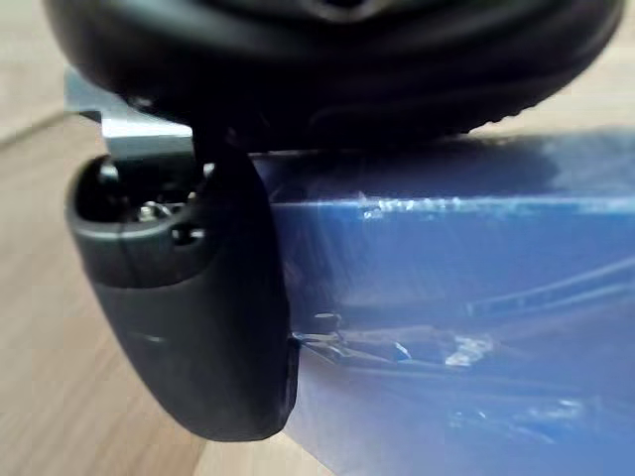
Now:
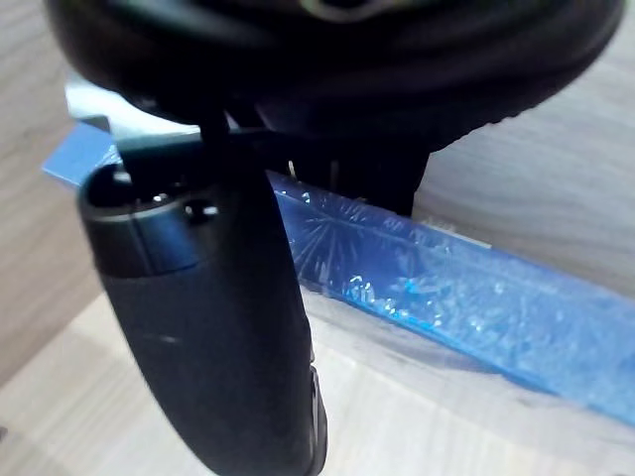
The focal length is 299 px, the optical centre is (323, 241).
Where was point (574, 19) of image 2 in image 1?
on the gripper
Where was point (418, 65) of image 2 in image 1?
on the gripper
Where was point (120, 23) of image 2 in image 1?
on the gripper
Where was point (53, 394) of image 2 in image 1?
out of view
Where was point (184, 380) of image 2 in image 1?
on the gripper
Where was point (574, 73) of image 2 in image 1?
on the gripper
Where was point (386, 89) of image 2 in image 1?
on the gripper
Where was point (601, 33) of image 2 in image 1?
on the gripper
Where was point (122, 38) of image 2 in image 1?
on the gripper
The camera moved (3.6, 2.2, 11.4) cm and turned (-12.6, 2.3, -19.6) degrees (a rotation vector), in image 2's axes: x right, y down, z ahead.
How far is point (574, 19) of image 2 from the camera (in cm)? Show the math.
In image 1: it moves with the camera, so can't triangulate
Estimated depth ≈ 4.3 cm
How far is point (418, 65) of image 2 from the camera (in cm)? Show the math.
In image 1: it moves with the camera, so can't triangulate
Estimated depth ≈ 4.6 cm
